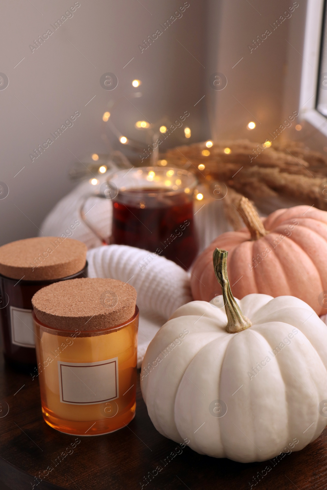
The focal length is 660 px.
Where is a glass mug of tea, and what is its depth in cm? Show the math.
Position in the image: (152, 212)
Endpoints: (111, 179), (197, 246)
Apparent size = sqrt((197 - 111)**2 + (246 - 179)**2) = 109 px
Physical size ~ 11.2 cm
Depth = focal length * physical size / apparent size = 660 * 11.2 / 109 = 67.8 cm
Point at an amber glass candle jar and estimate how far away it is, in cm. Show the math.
Position in the image: (86, 354)
Endpoints: (85, 280), (89, 434)
Apparent size = sqrt((89 - 85)**2 + (434 - 280)**2) = 154 px
Physical size ~ 10.6 cm
Depth = focal length * physical size / apparent size = 660 * 10.6 / 154 = 45.4 cm
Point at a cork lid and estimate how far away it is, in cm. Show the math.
Position in the image: (85, 304)
Endpoints: (34, 306), (136, 301)
Apparent size = sqrt((136 - 34)**2 + (306 - 301)**2) = 102 px
Physical size ~ 7.0 cm
Depth = focal length * physical size / apparent size = 660 * 7.0 / 102 = 45.3 cm
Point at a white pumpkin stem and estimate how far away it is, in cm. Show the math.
Position in the image: (228, 296)
Endpoints: (216, 248), (239, 331)
Apparent size = sqrt((239 - 216)**2 + (331 - 248)**2) = 86 px
Physical size ~ 5.7 cm
Depth = focal length * physical size / apparent size = 660 * 5.7 / 86 = 43.7 cm
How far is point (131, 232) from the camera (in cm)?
67.8
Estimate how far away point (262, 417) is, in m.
0.415
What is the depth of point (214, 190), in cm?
77.5
